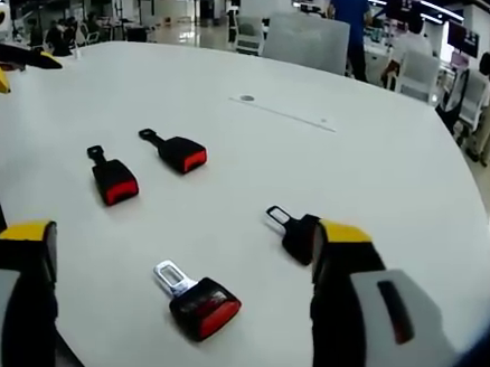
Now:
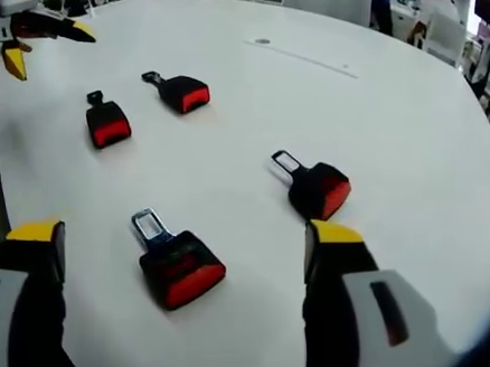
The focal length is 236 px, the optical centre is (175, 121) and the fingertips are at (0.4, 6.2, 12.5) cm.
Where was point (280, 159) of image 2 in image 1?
[273, 213]
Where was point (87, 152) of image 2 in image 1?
[98, 209]
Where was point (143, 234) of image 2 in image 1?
[167, 282]
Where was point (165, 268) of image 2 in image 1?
[193, 309]
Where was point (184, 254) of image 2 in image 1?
[208, 296]
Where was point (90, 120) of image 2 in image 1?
[98, 178]
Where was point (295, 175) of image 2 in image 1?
[287, 226]
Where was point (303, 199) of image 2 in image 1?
[296, 246]
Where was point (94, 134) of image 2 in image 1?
[105, 193]
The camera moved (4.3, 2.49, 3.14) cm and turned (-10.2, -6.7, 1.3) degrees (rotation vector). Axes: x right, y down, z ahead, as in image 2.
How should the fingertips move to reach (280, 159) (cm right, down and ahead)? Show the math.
Same point in image 1: (273, 213)
Lens distortion: too large to triangulate
Depth by eye ≈ 21.9 cm
Right of the camera ≈ 10.5 cm
Down from the camera ≈ 3.9 cm
Offset = (right, down, depth) − fingertips = (10.5, 3.9, 21.9) − (0.4, 6.2, 12.5) = (10.1, -2.3, 9.4) cm
Between the fingers? no
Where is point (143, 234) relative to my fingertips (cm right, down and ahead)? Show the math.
Same point in image 1: (167, 282)
Lens distortion: large, but it mostly cancels out here
Without the rotation = (167, 282) rotated by (10.2, 6.7, -1.3) degrees = (197, 227)
Parallax in x = 197 − 143 = 54 px
Pixels from centre = 197 − 175 = 22 px
Depth = (focal length × move right − pixels from centre × move ahead) / parallax = (236 × 4.3 − 22 × 3.14) / 54 = (1014.8 − 69.08) / 54 = 945.72 / 54 = 17.5 cm
Right of the camera ≈ -2.6 cm
Down from the camera ≈ 9.3 cm
Offset = (right, down, depth) − fingertips = (-2.6, 9.3, 17.5) − (0.4, 6.2, 12.5) = (-3.0, 3.1, 5.0) cm
Between the fingers? no
